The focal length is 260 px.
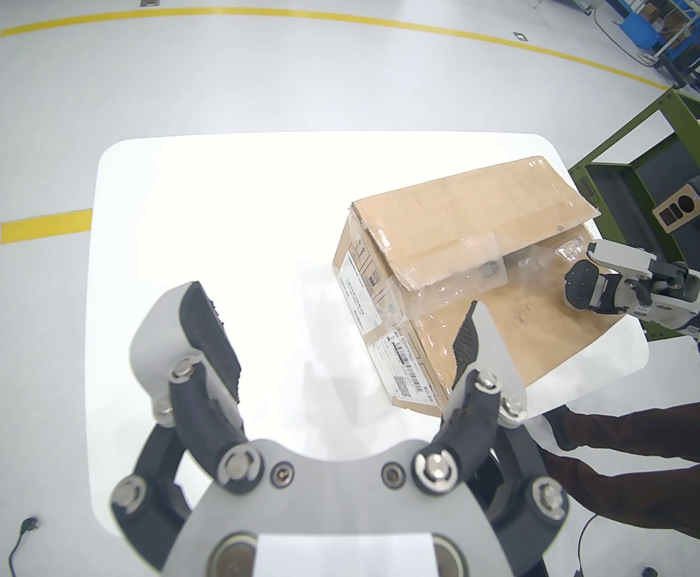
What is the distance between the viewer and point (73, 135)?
1071mm

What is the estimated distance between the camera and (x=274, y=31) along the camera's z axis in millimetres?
1543

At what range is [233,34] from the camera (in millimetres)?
1469

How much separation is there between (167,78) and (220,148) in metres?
1.361

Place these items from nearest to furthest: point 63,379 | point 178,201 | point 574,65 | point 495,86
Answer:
1. point 178,201
2. point 63,379
3. point 495,86
4. point 574,65

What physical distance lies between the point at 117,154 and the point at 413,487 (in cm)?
60.6

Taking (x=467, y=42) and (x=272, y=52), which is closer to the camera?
(x=272, y=52)

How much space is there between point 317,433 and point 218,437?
315 mm

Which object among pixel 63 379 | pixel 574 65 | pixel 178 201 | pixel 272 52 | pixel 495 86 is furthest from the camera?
pixel 574 65

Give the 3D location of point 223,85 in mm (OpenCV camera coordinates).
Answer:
(-617, -1098, 1321)

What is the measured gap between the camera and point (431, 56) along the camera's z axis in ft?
5.877

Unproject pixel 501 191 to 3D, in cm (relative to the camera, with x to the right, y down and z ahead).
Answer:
(20.2, -12.5, 31.5)

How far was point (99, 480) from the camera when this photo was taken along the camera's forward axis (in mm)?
285

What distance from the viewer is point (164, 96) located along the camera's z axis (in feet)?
4.029

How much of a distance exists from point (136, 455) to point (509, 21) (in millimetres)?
4000

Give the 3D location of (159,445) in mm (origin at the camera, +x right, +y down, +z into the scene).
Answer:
(-53, 45, 73)

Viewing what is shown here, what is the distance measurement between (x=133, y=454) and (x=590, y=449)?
164.5 centimetres

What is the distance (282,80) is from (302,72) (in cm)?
14.4

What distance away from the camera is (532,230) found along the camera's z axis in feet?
0.957

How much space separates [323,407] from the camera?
353 millimetres

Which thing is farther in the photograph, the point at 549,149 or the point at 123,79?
the point at 123,79

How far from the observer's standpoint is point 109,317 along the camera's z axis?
34.3cm

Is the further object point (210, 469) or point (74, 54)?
point (74, 54)
